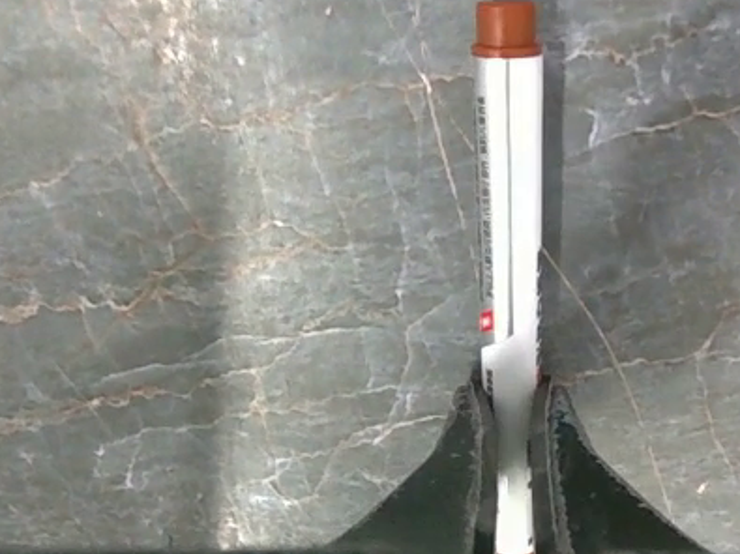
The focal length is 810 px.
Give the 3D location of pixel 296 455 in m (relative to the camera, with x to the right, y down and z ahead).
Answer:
(-0.014, 0.035, 0.163)

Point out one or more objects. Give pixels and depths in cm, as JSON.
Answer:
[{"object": "marker", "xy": [508, 176], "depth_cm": 12.6}]

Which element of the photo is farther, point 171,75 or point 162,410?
point 162,410

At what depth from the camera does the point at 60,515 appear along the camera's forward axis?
0.18 m

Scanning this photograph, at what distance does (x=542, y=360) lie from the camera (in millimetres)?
144

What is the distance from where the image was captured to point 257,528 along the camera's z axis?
17.2cm

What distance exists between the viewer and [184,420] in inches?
6.48

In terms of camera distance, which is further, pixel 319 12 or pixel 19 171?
pixel 19 171

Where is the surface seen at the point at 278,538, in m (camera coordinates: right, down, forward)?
(-0.018, 0.054, 0.172)

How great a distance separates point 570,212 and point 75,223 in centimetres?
8.6

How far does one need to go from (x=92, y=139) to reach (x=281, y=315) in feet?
0.14

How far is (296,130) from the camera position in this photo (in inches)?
5.43

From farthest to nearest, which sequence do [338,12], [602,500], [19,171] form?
[19,171], [338,12], [602,500]

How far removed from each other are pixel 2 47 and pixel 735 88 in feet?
0.38

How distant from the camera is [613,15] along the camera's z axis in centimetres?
12.0

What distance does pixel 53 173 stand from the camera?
150 mm

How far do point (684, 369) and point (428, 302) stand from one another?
0.159 ft

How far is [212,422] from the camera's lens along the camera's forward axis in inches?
6.44
